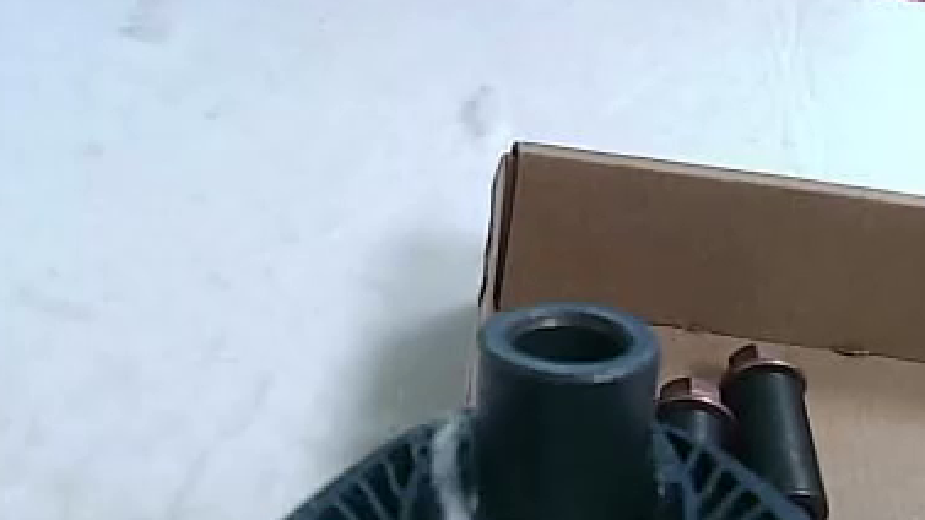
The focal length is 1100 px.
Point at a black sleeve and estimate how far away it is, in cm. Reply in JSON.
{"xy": [568, 464], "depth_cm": 11.4}
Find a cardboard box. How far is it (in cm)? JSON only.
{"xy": [820, 271], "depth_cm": 28.1}
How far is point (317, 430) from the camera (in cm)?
25.3
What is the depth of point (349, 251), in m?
0.30
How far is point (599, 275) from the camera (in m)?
0.28
